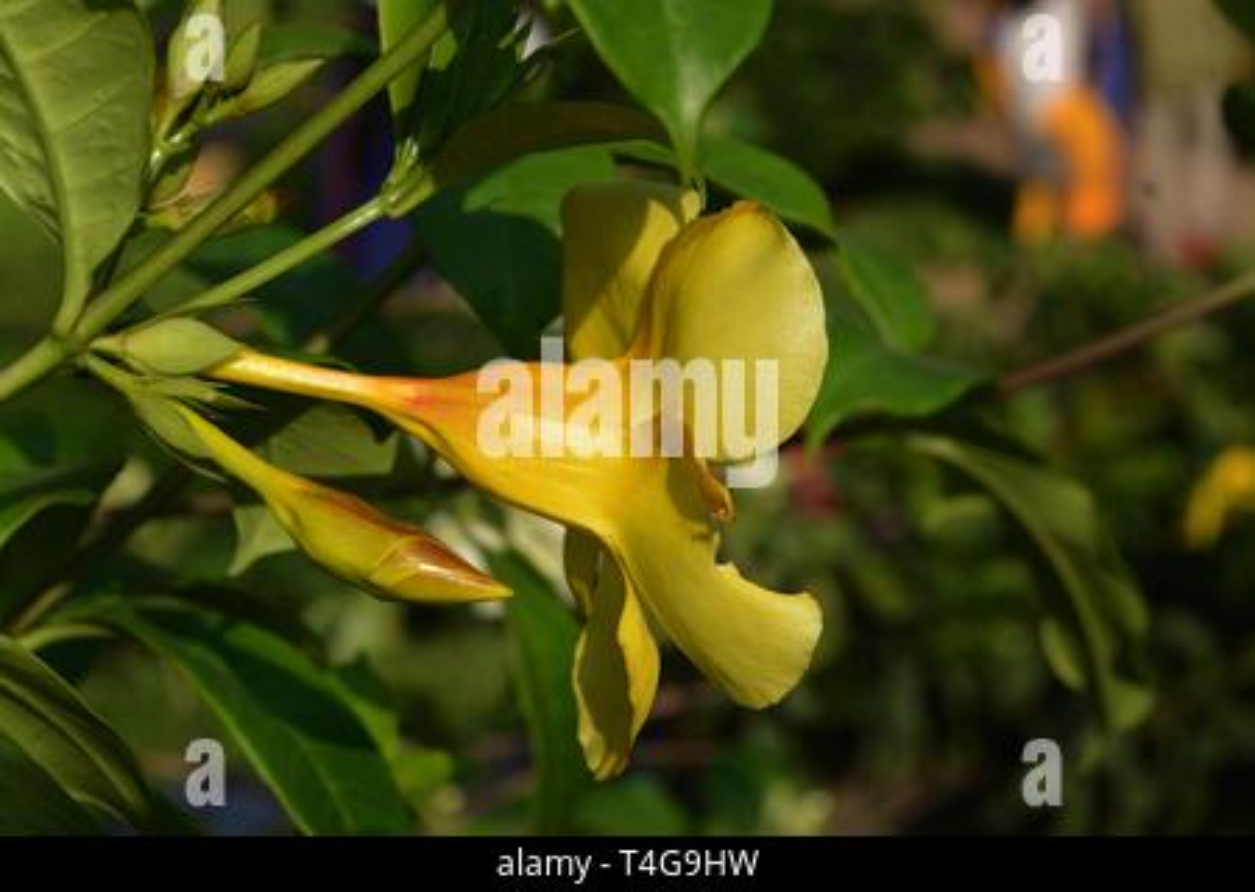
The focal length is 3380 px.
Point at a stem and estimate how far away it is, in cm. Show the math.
Pixel: (285, 260)
Endpoints: (168, 313), (380, 207)
Span in pixels = sqrt((380 - 168)^2 + (313 - 207)^2) = 237 px
True span: about 3.1 cm
Distance from the camera = focal length * true span / span in pixels = 3380 * 3.1 / 237 = 44.2 cm
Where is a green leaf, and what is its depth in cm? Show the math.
Pixel: (277, 714)
Endpoints: (104, 603), (402, 832)
Span in pixels = sqrt((402 - 104)^2 + (832 - 603)^2) = 376 px
True span: about 6.5 cm
Distance from the camera = focal length * true span / span in pixels = 3380 * 6.5 / 376 = 58.4 cm
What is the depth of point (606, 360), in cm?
47.2
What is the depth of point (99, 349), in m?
0.448
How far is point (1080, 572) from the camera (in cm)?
68.9
